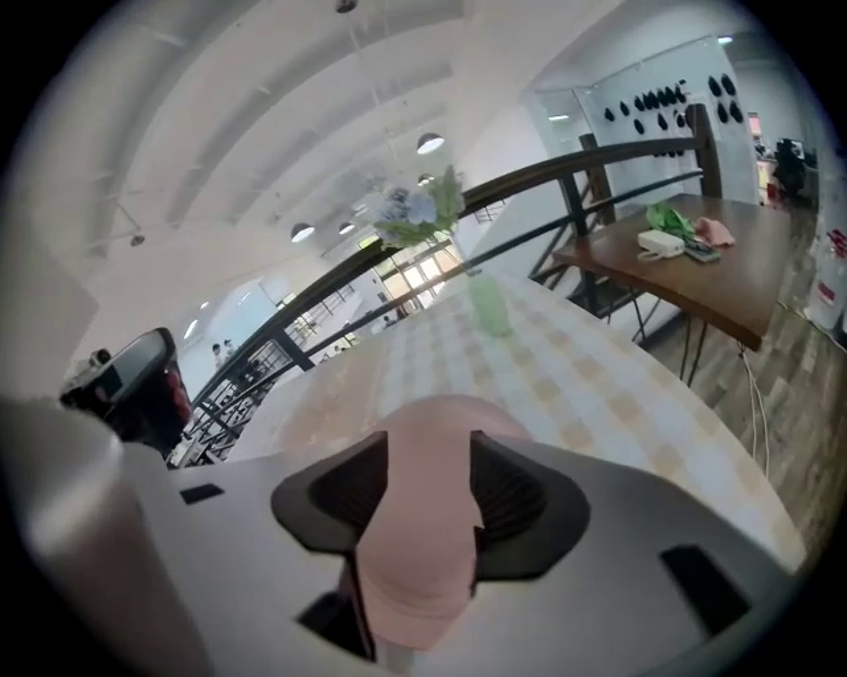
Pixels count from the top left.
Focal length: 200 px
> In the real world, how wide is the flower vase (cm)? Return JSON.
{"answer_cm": 5.5}
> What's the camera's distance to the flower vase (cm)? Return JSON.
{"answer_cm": 31.8}
